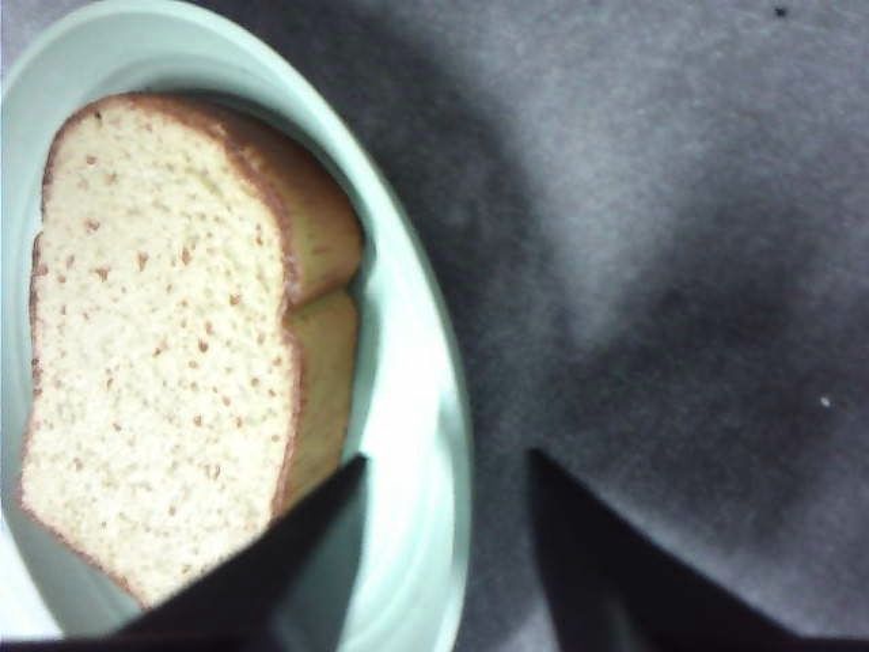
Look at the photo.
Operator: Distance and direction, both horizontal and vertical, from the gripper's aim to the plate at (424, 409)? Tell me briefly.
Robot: 6 millimetres left and 6 millimetres up in the gripper's frame.
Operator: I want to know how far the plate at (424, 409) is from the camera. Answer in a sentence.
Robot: It's about 134 millimetres away.
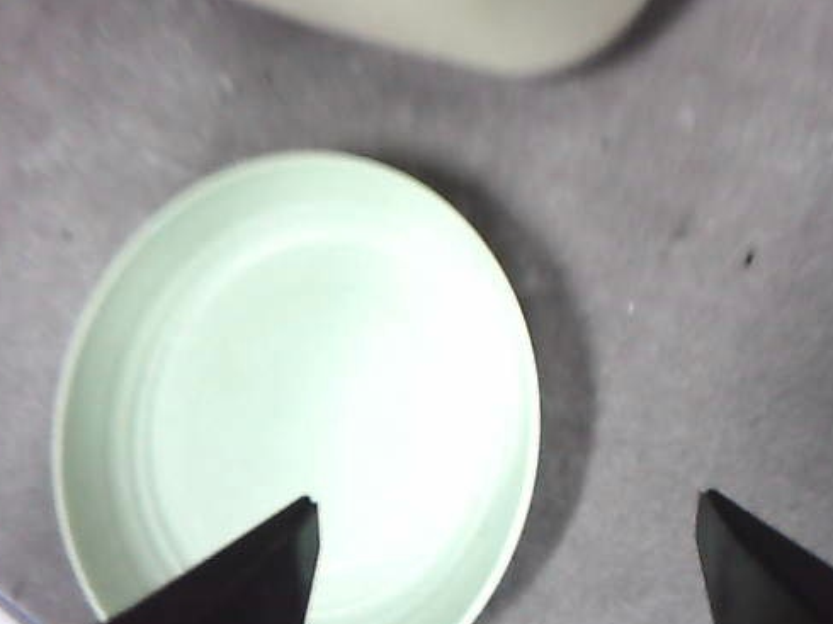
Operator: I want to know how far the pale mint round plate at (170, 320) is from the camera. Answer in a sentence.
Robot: It's about 309 millimetres away.
